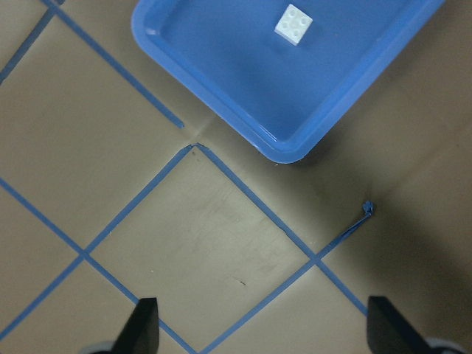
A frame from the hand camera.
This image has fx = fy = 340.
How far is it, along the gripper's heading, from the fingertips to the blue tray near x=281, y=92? 30.0 centimeters
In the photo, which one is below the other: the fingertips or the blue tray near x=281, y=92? the fingertips
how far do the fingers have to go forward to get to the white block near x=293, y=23 27.1 centimeters
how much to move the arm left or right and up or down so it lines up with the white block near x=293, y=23 5.2 centimeters right; 21.1 centimeters up
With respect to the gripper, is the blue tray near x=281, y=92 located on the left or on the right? right
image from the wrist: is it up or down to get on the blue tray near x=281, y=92 up
